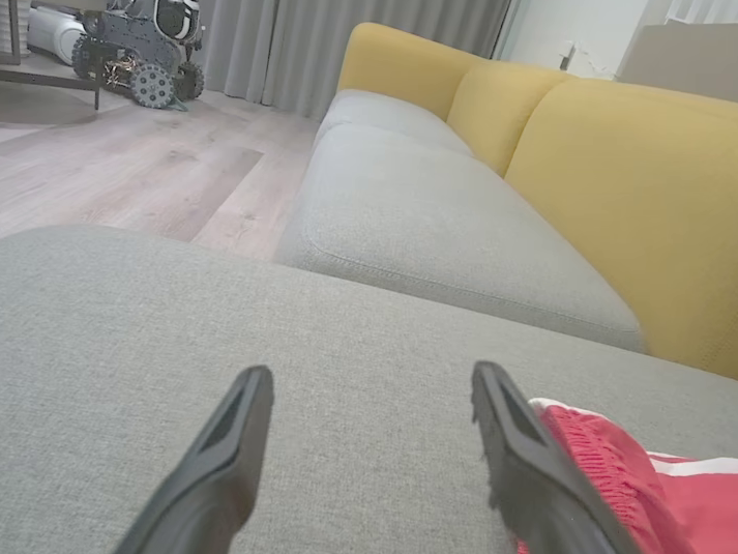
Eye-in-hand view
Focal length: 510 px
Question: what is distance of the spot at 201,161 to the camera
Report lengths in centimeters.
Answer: Measured from the camera, the spot at 201,161 is 202.0 cm away.

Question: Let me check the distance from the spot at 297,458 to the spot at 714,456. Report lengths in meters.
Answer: Measured in 3D, the distance from the spot at 297,458 to the spot at 714,456 is 0.327 m.

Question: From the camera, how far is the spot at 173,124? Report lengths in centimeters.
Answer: From where the picture was taken, the spot at 173,124 is about 242.2 cm away.

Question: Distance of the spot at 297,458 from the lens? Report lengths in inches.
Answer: The camera is separated from the spot at 297,458 by 10.6 in.

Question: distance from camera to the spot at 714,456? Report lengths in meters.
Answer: The spot at 714,456 is at a depth of 0.374 m.

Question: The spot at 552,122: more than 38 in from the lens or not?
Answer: Yes.

